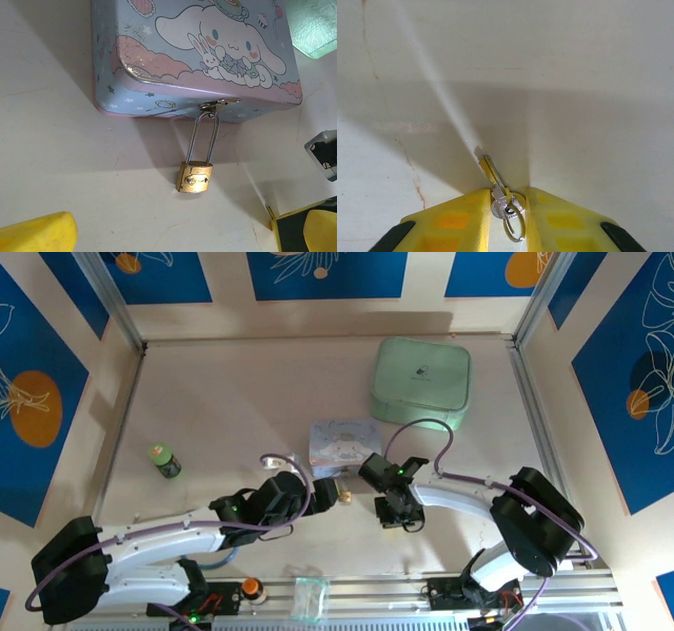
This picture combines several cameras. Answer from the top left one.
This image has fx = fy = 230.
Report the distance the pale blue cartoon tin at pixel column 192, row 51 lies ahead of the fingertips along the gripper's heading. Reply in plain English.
Projected onto the approach axis, the distance from the fingertips to the pale blue cartoon tin at pixel column 192, row 51 comes to 8.9 centimetres.

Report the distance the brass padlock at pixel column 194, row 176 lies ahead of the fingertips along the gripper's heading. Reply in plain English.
Projected onto the approach axis, the distance from the fingertips to the brass padlock at pixel column 194, row 176 comes to 9.3 centimetres.

